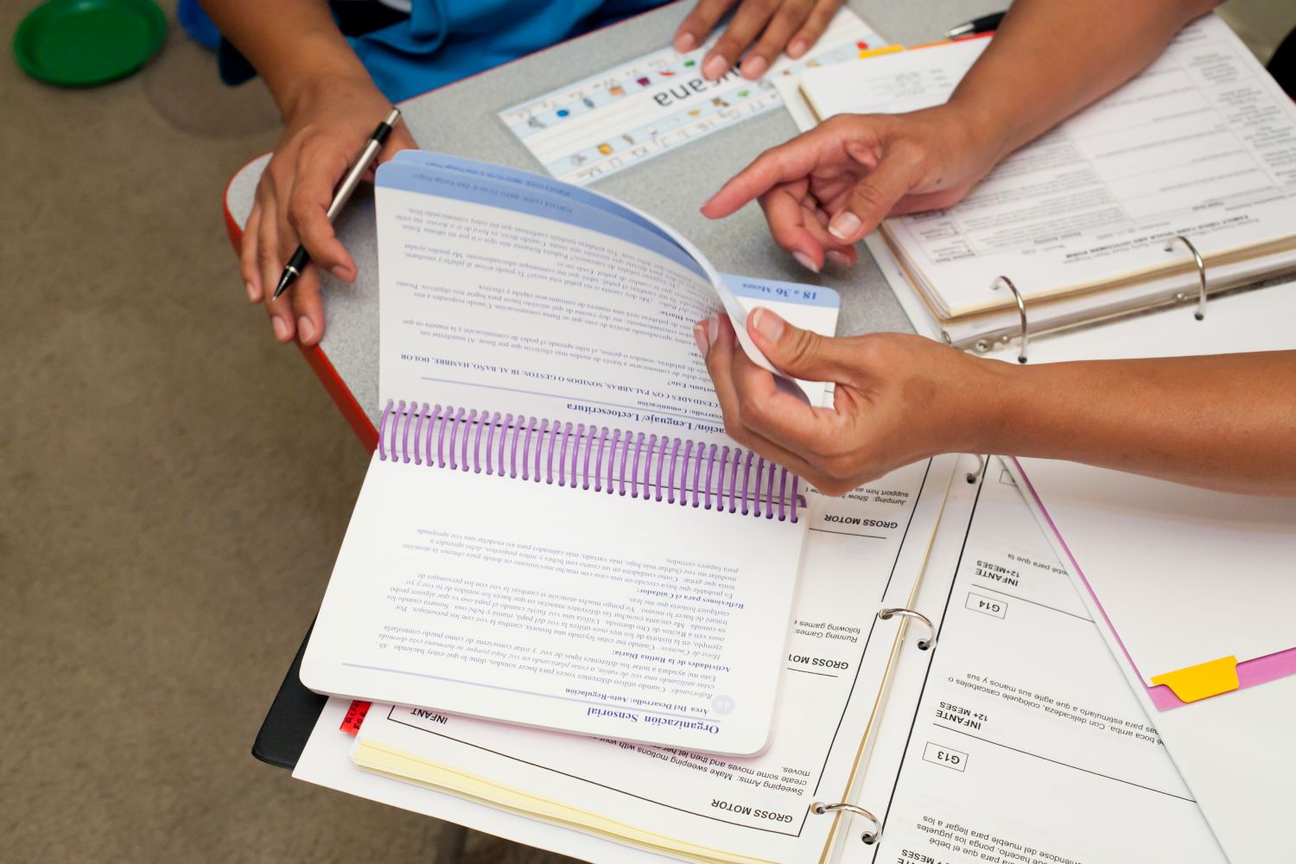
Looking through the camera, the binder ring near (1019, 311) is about 648 millimeters away.
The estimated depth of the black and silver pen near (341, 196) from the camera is 675 millimeters.
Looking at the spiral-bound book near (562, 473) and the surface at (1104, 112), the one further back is the surface at (1104, 112).
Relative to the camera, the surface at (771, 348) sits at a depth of 537 millimeters.
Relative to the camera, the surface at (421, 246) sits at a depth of 559 millimeters.
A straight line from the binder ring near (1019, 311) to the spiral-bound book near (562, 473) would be 236 millimeters long.
